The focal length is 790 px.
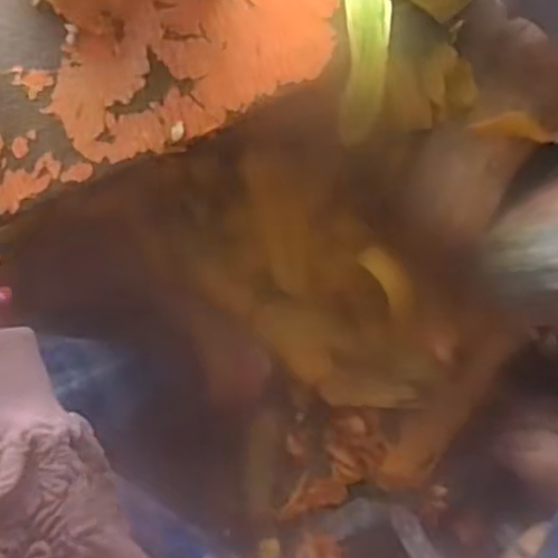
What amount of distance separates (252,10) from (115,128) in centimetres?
11.4

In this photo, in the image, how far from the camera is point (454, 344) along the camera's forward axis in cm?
77.5

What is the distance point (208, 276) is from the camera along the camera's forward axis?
773 mm

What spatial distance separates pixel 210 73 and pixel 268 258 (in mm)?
303

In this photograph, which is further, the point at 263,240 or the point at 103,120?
the point at 263,240

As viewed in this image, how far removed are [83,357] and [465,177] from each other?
40.2 centimetres

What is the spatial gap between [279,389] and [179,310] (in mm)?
120

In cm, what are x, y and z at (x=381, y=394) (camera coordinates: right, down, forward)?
(9.1, 10.5, 78.9)

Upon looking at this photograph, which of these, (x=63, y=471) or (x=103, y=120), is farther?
(x=103, y=120)

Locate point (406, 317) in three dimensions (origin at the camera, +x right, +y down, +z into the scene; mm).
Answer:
(113, 32, 774)

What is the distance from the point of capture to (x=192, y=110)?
1.582 feet

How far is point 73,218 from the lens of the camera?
0.77 meters

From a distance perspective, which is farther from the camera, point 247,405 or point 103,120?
point 247,405

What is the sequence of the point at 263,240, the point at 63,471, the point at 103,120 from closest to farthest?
1. the point at 63,471
2. the point at 103,120
3. the point at 263,240

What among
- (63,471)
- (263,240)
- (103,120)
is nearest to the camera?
(63,471)

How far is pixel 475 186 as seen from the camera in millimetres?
737

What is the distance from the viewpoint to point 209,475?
0.78m

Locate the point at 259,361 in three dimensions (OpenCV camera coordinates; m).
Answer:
(-0.022, 0.077, 0.779)

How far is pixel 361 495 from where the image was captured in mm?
781

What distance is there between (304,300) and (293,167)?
0.415 feet

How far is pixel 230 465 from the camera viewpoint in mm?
780

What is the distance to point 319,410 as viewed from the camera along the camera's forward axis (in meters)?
0.79

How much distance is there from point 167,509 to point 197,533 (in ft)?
0.12
